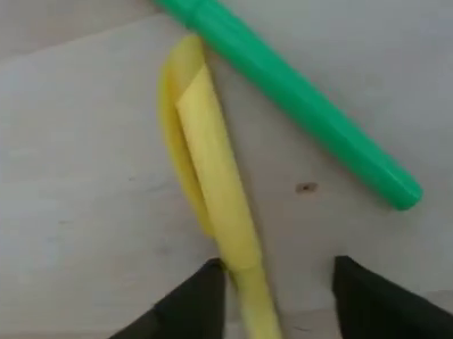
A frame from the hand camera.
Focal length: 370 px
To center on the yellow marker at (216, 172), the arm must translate left.
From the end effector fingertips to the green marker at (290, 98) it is 5 cm.
